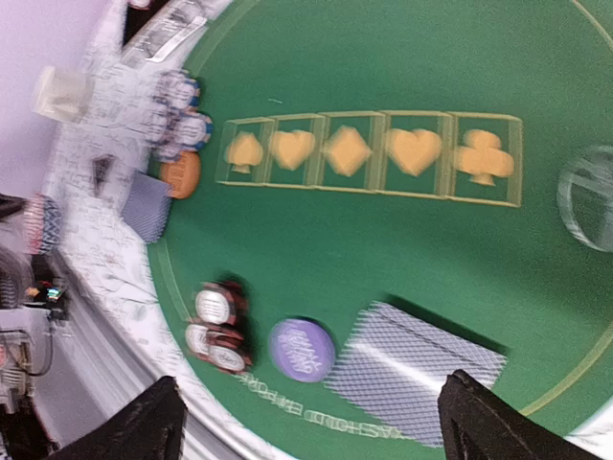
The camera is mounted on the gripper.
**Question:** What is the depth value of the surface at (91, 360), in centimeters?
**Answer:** approx. 39.6 centimeters

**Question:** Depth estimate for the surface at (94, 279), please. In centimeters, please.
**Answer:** approx. 39.3 centimeters

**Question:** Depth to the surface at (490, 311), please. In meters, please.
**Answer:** approx. 0.165 meters

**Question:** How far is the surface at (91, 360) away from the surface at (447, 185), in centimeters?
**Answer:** approx. 52.0 centimeters

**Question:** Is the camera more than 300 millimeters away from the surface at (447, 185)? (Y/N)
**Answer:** N

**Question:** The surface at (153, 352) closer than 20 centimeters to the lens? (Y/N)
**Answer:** N

